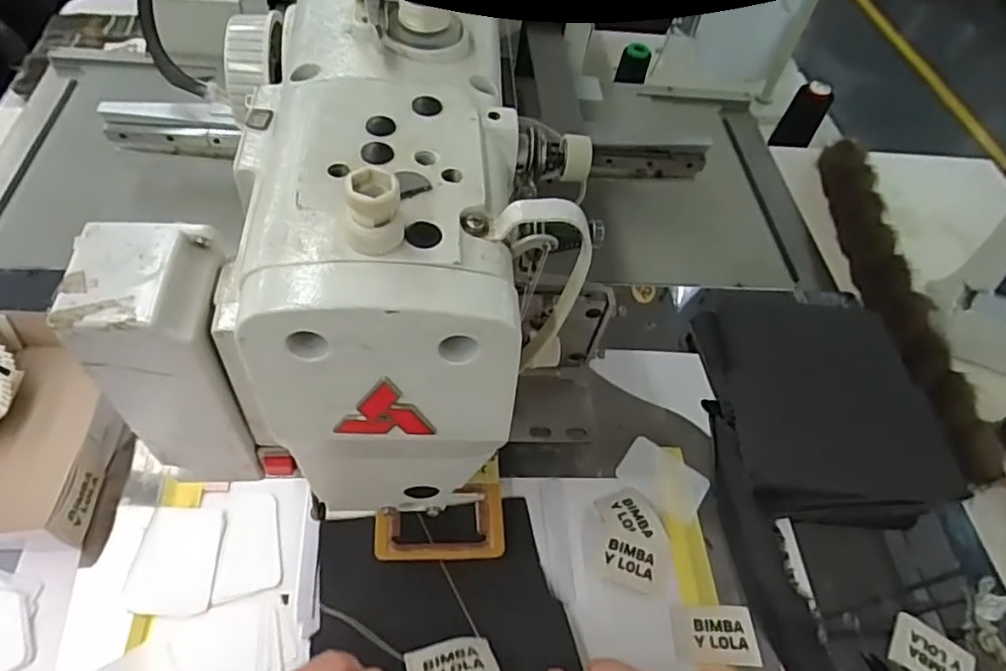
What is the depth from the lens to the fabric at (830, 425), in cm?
47.5
